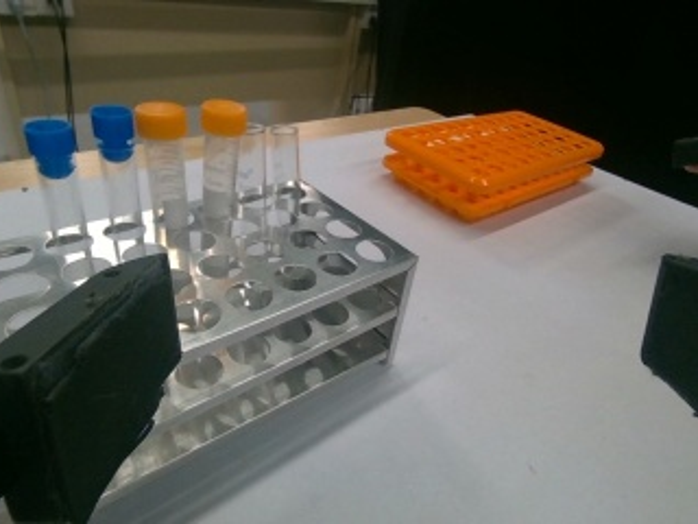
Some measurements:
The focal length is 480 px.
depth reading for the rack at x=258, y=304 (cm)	19.2
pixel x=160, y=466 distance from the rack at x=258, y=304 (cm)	7.4
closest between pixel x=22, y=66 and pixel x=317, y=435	pixel x=317, y=435
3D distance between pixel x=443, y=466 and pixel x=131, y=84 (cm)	162.7
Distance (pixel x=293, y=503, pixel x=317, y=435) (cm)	3.5
